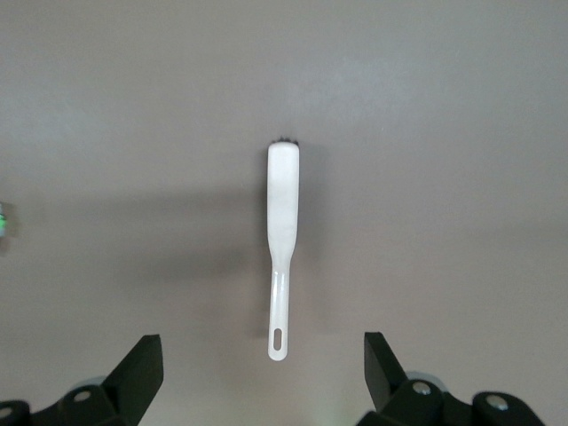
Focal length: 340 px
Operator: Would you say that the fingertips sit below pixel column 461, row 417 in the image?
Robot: No.
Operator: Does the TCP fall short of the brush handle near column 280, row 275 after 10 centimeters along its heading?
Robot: Yes.
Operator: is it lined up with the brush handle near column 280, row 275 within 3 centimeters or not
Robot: No.
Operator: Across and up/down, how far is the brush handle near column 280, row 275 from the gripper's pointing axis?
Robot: Right by 0.6 centimeters, then down by 5.6 centimeters.
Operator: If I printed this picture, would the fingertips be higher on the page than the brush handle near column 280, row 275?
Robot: No.
